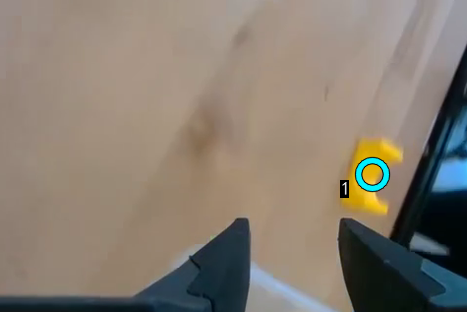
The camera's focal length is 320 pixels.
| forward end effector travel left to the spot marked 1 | 184 millimetres. |
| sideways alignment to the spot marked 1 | Right: 93 millimetres. |
